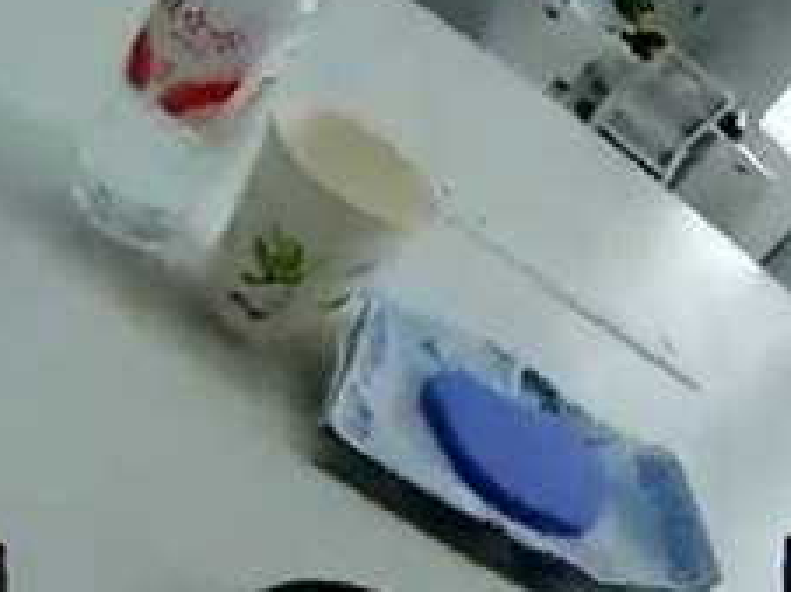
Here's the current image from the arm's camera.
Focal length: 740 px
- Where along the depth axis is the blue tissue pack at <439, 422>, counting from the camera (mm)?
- Roughly 308 mm.
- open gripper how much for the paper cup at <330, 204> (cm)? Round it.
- Approximately 6 cm.
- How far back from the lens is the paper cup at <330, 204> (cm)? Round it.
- Close to 25 cm.
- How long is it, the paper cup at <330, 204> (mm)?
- About 95 mm, I think.
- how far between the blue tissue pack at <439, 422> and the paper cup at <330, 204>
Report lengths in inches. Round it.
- Approximately 5 in.
